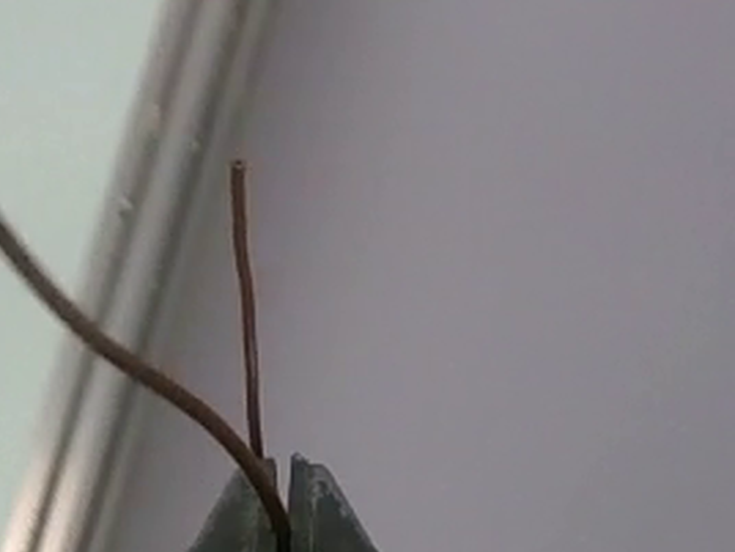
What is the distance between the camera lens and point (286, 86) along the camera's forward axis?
0.456 meters

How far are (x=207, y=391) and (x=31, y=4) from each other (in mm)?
158

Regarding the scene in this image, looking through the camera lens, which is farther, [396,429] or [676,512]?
[396,429]

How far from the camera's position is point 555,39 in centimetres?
36.3

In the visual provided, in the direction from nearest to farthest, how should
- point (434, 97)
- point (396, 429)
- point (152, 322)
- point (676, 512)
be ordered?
1. point (676, 512)
2. point (396, 429)
3. point (434, 97)
4. point (152, 322)

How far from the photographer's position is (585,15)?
358mm

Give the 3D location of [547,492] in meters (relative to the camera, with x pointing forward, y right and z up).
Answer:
(0.308, 0.051, -0.062)

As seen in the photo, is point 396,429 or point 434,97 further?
point 434,97

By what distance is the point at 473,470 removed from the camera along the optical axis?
32.9 centimetres

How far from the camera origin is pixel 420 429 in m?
0.349

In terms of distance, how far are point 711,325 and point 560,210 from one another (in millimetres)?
66

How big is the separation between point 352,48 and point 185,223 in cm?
9.7

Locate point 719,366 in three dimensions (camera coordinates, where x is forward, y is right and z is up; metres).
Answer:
(0.285, 0.092, -0.024)

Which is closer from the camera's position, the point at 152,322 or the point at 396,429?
the point at 396,429

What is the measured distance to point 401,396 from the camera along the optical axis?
1.180 ft

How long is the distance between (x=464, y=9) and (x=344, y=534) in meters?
0.315

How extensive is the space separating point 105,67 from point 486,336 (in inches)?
6.73

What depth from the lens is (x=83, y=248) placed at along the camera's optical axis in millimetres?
389

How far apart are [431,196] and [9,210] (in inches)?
5.78

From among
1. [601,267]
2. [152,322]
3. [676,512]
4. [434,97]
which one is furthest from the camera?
[152,322]

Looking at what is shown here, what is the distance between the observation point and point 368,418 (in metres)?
0.366

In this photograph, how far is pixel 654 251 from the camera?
1.020 feet

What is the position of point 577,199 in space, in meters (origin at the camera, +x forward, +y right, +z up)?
(0.336, 0.064, 0.023)
